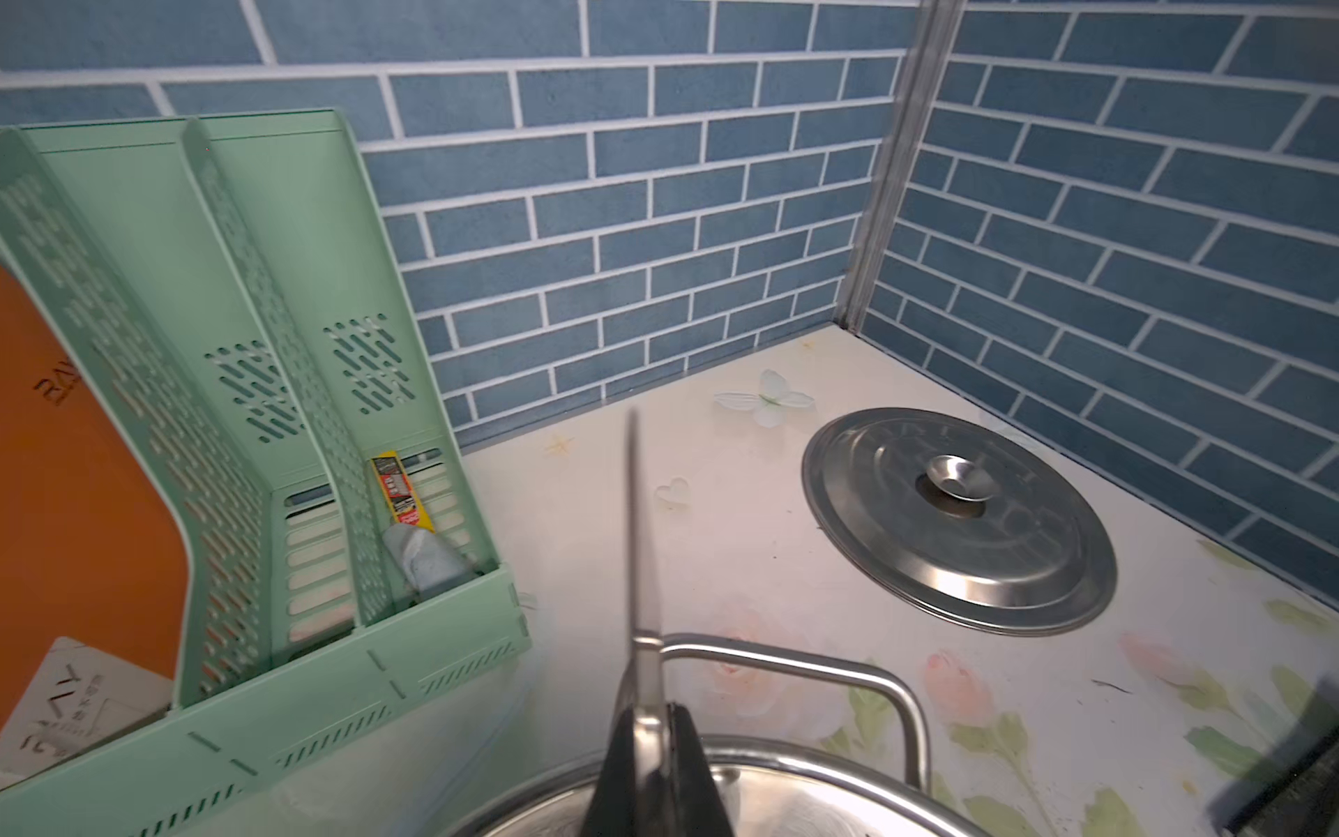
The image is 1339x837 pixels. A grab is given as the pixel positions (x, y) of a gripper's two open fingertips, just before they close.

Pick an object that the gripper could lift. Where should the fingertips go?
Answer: [[777, 749], [789, 651]]

